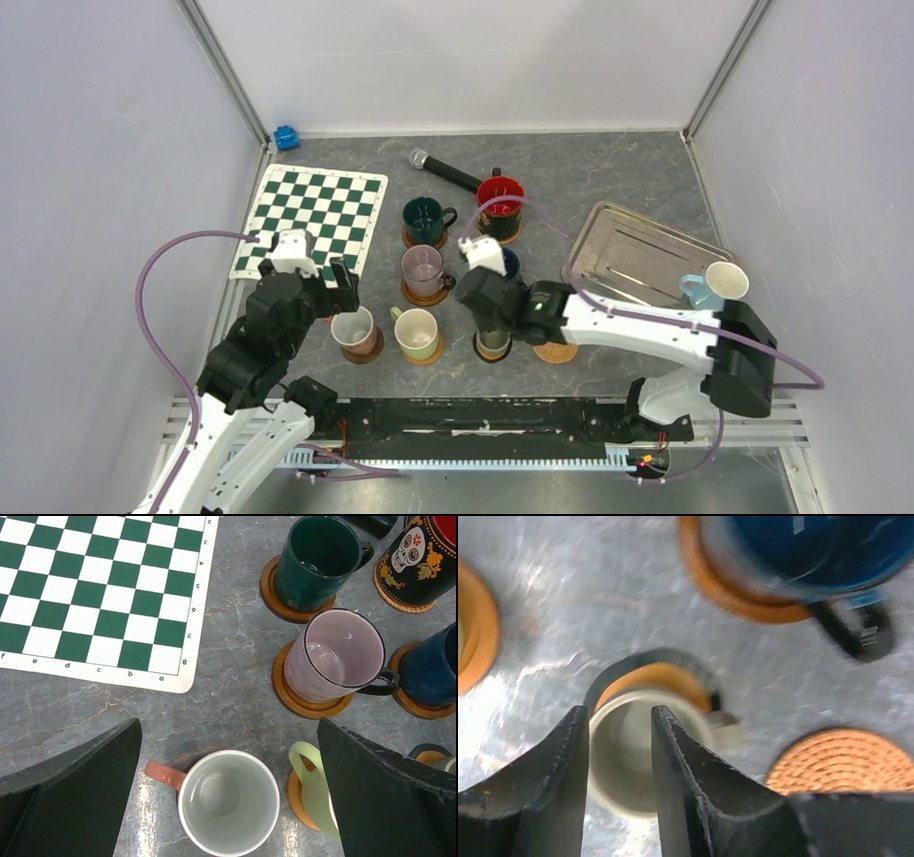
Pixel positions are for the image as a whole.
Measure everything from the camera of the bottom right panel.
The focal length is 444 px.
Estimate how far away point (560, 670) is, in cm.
27.1
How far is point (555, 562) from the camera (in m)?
0.26
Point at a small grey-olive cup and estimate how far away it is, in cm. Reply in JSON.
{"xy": [628, 754], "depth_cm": 26.7}
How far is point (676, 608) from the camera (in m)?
0.26
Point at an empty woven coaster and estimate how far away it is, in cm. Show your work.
Pixel: (845, 763)
Opposite edges: (776, 762), (912, 758)
Span in pixels = sqrt((912 - 776)^2 + (762 - 758)^2) = 136 px
Real span: about 8.0 cm
Distance = focal length * real span / span in pixels = 444 * 8.0 / 136 = 26.1 cm
